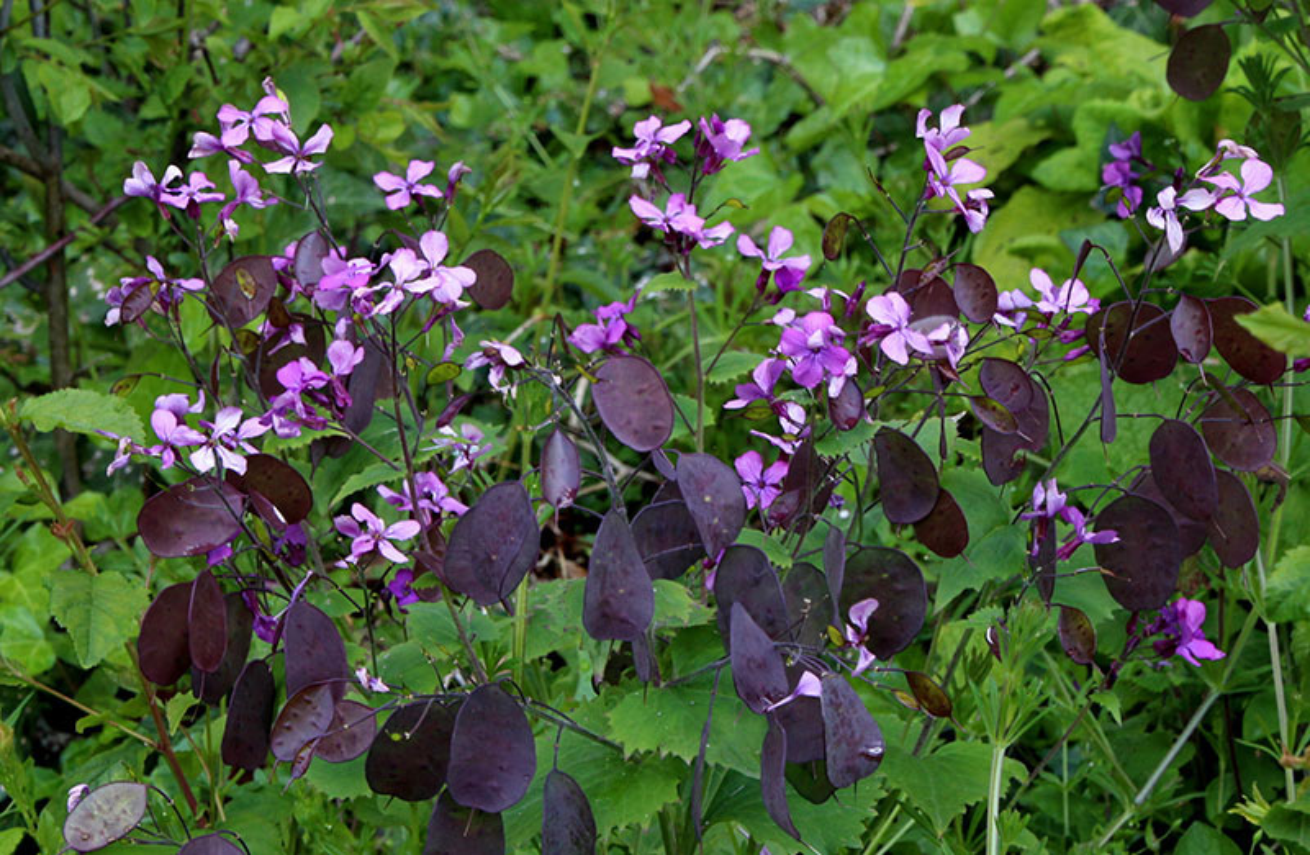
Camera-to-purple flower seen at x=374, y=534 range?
Approximately 663 millimetres.

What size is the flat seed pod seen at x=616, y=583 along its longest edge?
close to 40 millimetres

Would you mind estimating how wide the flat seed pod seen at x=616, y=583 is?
19 millimetres wide.

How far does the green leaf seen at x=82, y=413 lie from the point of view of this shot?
Roughly 688 millimetres.

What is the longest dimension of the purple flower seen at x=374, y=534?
Probably 26 millimetres.

